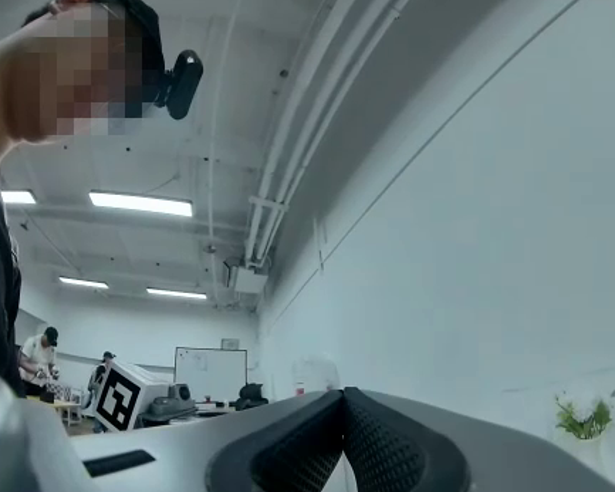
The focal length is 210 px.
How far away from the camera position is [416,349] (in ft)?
2.46

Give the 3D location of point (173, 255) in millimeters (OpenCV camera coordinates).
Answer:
(-2538, 105, 3879)

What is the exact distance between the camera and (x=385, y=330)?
963 millimetres

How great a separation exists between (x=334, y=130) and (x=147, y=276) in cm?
465.0

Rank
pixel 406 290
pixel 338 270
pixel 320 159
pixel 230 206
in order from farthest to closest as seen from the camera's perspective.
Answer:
pixel 230 206
pixel 320 159
pixel 338 270
pixel 406 290

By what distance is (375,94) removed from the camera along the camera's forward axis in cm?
156.1

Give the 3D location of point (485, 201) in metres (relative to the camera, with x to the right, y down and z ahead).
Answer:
(0.603, -0.182, 0.600)

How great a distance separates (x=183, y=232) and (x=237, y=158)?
1.62 meters

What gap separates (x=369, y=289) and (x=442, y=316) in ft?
1.68

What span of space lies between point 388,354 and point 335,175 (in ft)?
5.30

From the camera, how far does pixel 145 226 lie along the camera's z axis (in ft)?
10.60

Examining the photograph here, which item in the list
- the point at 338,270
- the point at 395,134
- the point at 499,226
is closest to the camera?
the point at 499,226

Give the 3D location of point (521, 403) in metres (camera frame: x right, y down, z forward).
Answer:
(0.583, 0.414, 0.310)

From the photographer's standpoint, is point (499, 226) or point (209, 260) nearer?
point (499, 226)

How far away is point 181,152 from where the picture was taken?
250.6cm

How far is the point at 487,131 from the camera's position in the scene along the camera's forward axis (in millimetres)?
614

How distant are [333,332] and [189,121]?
104.45 inches

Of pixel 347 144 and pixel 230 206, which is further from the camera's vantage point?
pixel 230 206

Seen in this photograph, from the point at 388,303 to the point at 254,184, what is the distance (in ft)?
8.41

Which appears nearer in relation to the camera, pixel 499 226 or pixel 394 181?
pixel 499 226

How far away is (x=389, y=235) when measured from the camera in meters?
1.08

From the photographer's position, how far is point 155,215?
3125mm

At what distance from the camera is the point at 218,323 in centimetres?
503.3
